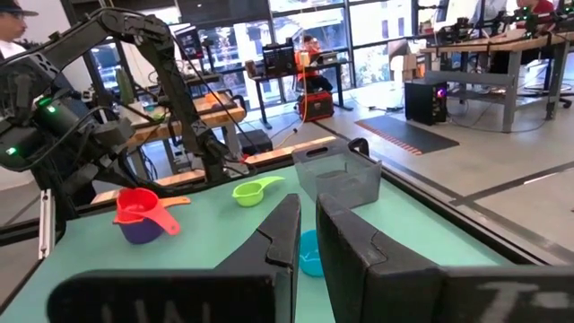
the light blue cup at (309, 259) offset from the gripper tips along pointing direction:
254 millimetres.
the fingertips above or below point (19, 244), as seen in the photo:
Above.
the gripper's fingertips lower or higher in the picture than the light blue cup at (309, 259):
Higher.
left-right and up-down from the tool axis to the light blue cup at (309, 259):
25 millimetres right / 234 millimetres down.
